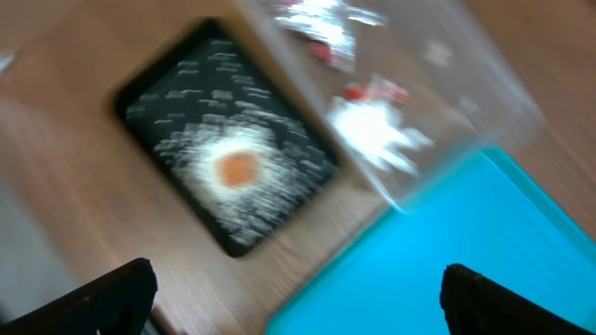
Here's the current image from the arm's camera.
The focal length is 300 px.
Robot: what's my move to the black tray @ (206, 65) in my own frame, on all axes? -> 13 centimeters left, 2 centimeters up and 36 centimeters forward.
